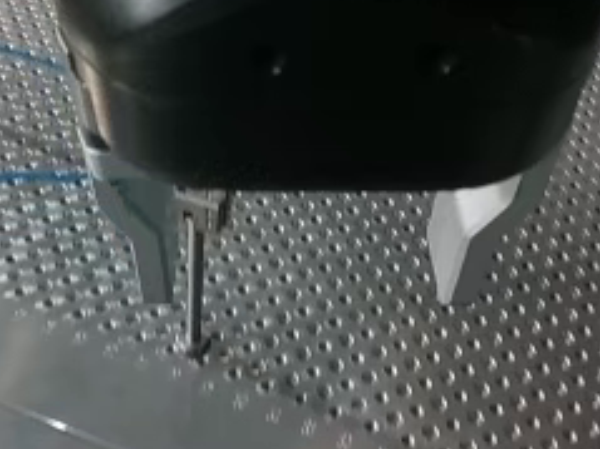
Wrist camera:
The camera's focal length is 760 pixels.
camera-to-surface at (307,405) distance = 16.4 inches
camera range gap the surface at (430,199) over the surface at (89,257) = 2.8 inches
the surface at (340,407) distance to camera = 16.5 inches
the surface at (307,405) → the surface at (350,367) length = 1.4 inches
